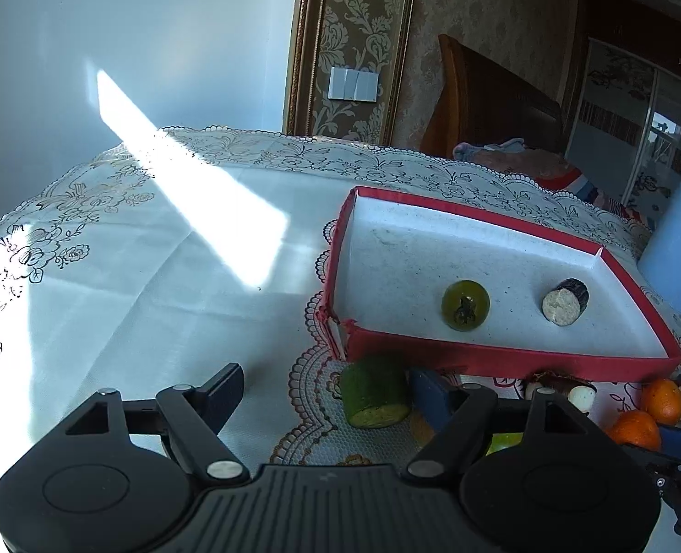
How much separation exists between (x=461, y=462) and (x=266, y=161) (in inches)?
18.21

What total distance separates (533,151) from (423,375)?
1731 mm

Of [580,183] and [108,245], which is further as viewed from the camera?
[580,183]

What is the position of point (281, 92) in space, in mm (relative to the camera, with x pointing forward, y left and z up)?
(733, 137, 445)

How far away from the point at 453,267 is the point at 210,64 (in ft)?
2.30

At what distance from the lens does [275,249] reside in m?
0.27

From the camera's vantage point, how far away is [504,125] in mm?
1376

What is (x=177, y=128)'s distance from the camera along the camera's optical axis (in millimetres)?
572

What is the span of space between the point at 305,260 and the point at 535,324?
0.19m

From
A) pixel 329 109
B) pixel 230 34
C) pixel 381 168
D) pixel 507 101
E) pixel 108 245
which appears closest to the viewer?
pixel 108 245

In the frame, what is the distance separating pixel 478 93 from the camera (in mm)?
1135

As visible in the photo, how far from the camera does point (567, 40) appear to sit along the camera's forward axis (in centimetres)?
173.3

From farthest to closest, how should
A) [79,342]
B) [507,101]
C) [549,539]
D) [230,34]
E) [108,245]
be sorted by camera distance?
[507,101]
[230,34]
[108,245]
[79,342]
[549,539]

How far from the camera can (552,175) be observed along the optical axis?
4.184 feet

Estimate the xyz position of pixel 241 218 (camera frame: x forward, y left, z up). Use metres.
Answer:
(0.306, 0.091, 0.055)

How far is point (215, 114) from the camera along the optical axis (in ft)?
2.33

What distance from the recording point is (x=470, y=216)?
32.7cm

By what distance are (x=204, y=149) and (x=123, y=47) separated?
0.37 metres

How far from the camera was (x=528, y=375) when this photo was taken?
183 mm

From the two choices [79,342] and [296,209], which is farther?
[296,209]

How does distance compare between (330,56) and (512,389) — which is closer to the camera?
(512,389)

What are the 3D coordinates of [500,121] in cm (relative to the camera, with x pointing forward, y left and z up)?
(133.6, -74.0, 71.5)

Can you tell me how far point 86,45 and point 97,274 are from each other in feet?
2.03
